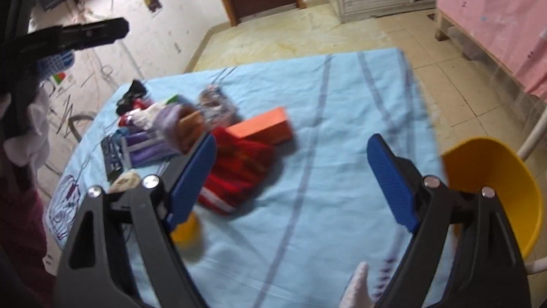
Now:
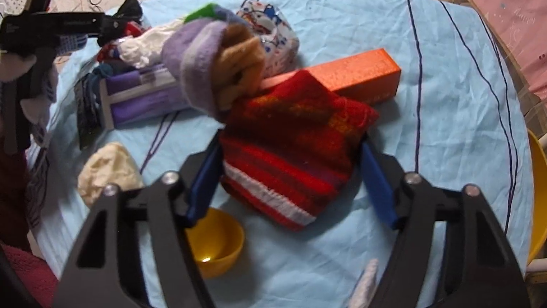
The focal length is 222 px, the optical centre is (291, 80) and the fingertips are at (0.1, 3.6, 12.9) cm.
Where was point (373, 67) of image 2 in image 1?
[269, 121]
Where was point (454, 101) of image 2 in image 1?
[345, 134]
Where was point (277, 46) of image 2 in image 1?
[223, 113]
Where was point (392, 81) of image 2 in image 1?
[284, 127]
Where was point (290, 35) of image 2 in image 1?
[231, 105]
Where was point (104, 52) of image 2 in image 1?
[123, 119]
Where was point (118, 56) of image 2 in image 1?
[132, 122]
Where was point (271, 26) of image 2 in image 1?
[219, 101]
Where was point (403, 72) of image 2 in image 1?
[305, 119]
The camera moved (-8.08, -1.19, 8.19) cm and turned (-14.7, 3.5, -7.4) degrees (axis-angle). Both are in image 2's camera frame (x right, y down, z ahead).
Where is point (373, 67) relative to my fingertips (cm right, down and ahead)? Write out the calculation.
Same point in image 1: (269, 121)
Lens distortion: small
With the camera's turn undone = (269, 121) rotated by (14.7, -3.5, 7.4) degrees = (254, 60)
Disparity in x = 254 - 373 = -119 px
Pixels from centre = 254 - 291 = -37 px
Depth = (focal length * move right - pixels from centre * move ahead) / disparity = (222 * (-8.08) - (-37) * 8.19) / (-119) = (-1793.76 - (-303.03)) / (-119) = -1490.73 / (-119) = 12.5 cm
Right of the camera: about 4.9 cm
Down from the camera: about -0.8 cm
Offset = (right, down, depth) - fingertips = (4.9, -0.8, 12.5) - (0.1, 3.6, 12.9) = (4.8, -4.4, -0.4) cm
If I closed now, would that point be between the fingertips? no
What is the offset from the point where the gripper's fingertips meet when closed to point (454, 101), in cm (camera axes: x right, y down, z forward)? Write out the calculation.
Same point in image 1: (345, 134)
Lens distortion: too large to triangulate
Depth: about 12.3 cm
Right of the camera: about 11.3 cm
Down from the camera: about 1.4 cm
Offset = (right, down, depth) - fingertips = (11.3, 1.4, 12.3) - (0.1, 3.6, 12.9) = (11.2, -2.2, -0.6) cm
If I closed now, would that point be between the fingertips? no
